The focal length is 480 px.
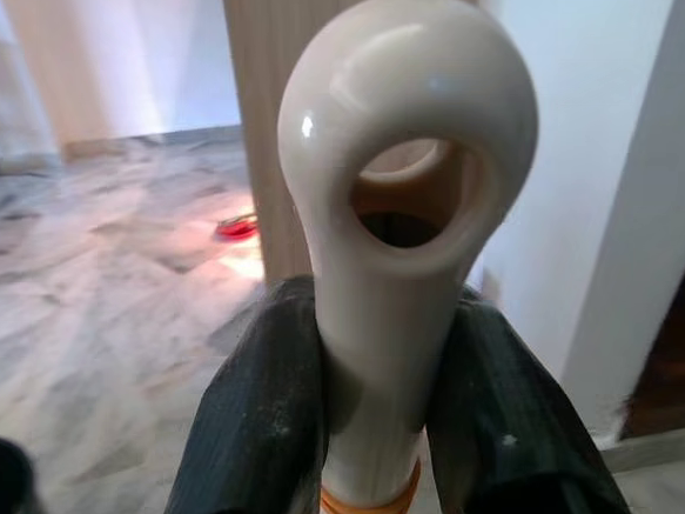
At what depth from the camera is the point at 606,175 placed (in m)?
0.60

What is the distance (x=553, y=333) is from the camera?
0.76 meters

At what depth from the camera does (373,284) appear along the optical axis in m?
0.06

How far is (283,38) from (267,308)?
0.86 m

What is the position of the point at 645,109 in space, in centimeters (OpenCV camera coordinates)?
(33.5, -16.2, 53.4)

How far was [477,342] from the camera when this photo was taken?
6.9 cm

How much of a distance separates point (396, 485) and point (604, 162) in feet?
2.04

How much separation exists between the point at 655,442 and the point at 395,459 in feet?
3.25

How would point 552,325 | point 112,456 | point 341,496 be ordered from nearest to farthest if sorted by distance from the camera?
point 341,496 → point 552,325 → point 112,456

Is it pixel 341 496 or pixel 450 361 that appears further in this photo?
pixel 341 496

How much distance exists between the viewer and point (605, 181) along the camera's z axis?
609mm

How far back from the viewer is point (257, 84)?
2.824ft

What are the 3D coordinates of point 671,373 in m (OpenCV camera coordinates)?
(0.582, 0.206, 0.853)

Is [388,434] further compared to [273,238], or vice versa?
[273,238]

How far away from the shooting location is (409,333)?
0.215 ft

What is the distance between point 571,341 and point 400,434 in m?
0.73

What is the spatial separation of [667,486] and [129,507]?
0.98 m

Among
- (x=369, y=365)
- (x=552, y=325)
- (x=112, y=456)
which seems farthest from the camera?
(x=112, y=456)

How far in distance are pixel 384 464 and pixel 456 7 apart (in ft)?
0.25

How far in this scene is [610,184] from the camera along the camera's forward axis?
1.974 ft

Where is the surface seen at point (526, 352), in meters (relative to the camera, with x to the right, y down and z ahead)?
(0.026, 0.014, 0.068)

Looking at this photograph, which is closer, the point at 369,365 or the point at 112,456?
the point at 369,365

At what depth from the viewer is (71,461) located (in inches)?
37.99
